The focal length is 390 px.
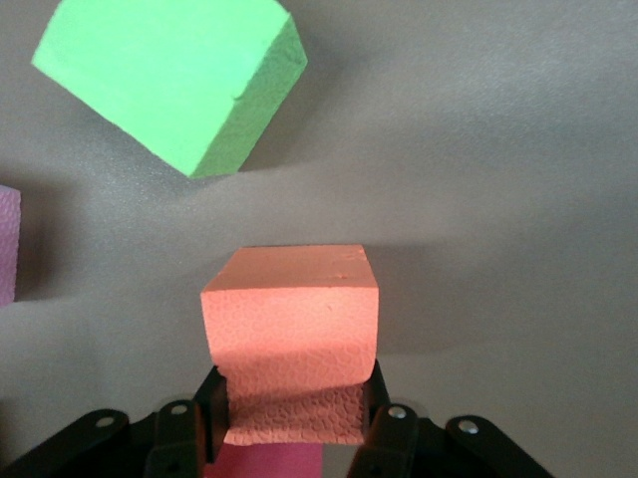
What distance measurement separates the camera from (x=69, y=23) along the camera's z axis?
0.115m

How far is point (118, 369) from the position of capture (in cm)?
20.7

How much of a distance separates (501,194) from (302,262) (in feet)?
0.327

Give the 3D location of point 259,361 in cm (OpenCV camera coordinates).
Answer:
(-2.2, 4.1, 13.4)

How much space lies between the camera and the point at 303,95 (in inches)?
6.86

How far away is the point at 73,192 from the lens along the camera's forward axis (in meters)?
0.187

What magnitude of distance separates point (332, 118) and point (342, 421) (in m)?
0.127

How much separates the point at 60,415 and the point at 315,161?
19.9cm

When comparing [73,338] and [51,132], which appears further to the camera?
[73,338]

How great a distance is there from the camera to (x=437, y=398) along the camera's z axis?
20.4 cm

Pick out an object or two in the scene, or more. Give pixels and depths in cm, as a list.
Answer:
- red block (291, 334): 13.1 cm

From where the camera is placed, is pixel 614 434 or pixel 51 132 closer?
pixel 51 132

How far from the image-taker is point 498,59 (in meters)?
0.168

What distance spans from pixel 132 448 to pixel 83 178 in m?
0.135

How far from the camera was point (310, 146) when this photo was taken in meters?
0.179

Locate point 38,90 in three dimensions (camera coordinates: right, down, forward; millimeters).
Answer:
(-132, -71, 178)

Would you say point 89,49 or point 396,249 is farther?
point 396,249

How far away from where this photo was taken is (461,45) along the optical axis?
6.60 inches
